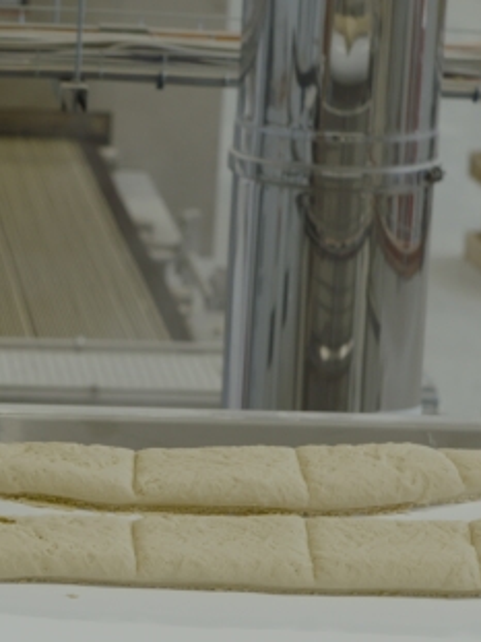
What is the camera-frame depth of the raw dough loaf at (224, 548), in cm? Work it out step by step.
Edges: (135, 553), (309, 553)
True size parallel to the image plane ≈ 14.1 cm
Apparent size = 309 − 135 = 174 px
Focal length ≈ 3200 px
Depth = focal length × true size / apparent size = 3200 × 14.1 / 174 = 259.3 cm
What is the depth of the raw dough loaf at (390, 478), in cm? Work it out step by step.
Edges: (304, 479), (458, 474)
True size parallel to the image plane ≈ 13.2 cm
Apparent size = √((458 − 304)² + (479 − 474)²) = 154 px
Depth = focal length × true size / apparent size = 3200 × 13.2 / 154 = 274.3 cm
